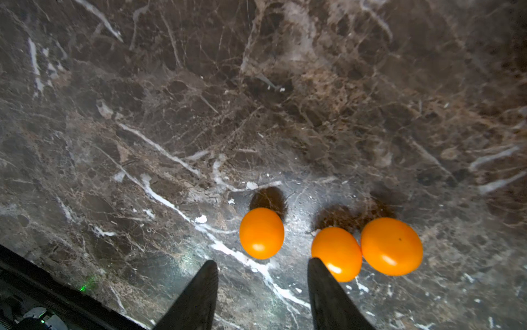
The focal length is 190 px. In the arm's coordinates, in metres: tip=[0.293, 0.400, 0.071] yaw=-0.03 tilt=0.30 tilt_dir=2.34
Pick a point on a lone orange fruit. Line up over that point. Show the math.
Lone orange fruit: pixel (262, 233)
Where the gripper would land: (274, 231)
Error right in the picture ≈ -0.008 m
Error up in the picture ≈ 0.000 m
Picture right, in the arm's axes = (cos(yaw), sin(yaw)) = (cos(-0.03), sin(-0.03)) = (1.000, -0.030)
Picture up, in the arm's axes = (-sin(yaw), cos(yaw)) = (0.030, 1.000)
Move = error right × picture right + error up × picture up = -0.008 × (1.000, -0.030) + 0.000 × (0.030, 1.000) = (-0.008, 0.000) m
Target = tip + move = (0.293, 0.400) + (-0.008, 0.000) = (0.285, 0.400) m
Length of the move = √((-0.008)² + 0.000²) = 0.008 m
Lined up to begin with (within 0.02 m)? 0.008 < 0.02, so yes
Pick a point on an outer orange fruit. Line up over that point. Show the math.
Outer orange fruit: pixel (391, 246)
Where the gripper would land: (274, 231)
Error right in the picture ≈ 0.070 m
Error up in the picture ≈ 0.002 m
Picture right, in the arm's axes = (cos(yaw), sin(yaw)) = (cos(-0.03), sin(-0.03)) = (1.000, -0.030)
Picture up, in the arm's axes = (-sin(yaw), cos(yaw)) = (0.030, 1.000)
Move = error right × picture right + error up × picture up = 0.070 × (1.000, -0.030) + 0.002 × (0.030, 1.000) = (0.070, 0.000) m
Target = tip + move = (0.293, 0.400) + (0.070, 0.000) = (0.363, 0.400) m
Length of the move = √(0.070² + 0.000²) = 0.070 m
Lined up to begin with (within 0.02 m)? 0.070 ≥ 0.02, so no
